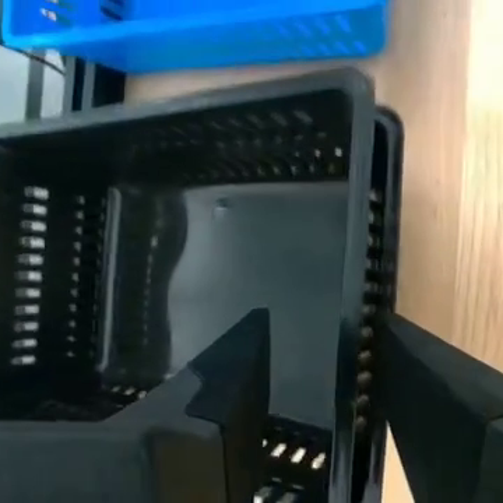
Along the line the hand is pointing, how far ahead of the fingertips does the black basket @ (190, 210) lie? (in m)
0.088 meters
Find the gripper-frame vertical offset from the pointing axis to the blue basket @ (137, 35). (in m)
0.074 meters up
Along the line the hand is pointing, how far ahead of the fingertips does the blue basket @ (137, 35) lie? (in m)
0.076 meters
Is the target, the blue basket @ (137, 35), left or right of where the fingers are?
left
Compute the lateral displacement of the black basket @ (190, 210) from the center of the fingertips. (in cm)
4.9 centimeters to the left
